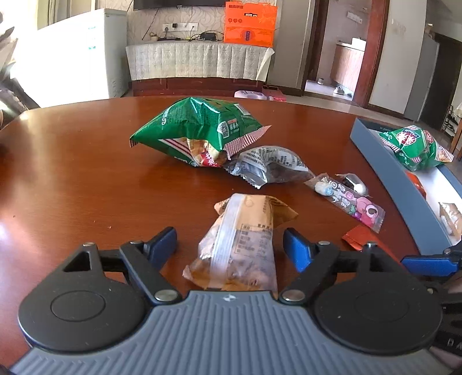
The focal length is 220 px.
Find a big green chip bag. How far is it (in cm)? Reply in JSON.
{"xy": [201, 132], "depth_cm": 20.6}
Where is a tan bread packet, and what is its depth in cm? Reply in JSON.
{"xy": [236, 255], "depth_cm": 11.1}
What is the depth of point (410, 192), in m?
0.187
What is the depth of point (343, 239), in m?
0.174
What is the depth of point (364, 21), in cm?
247.0
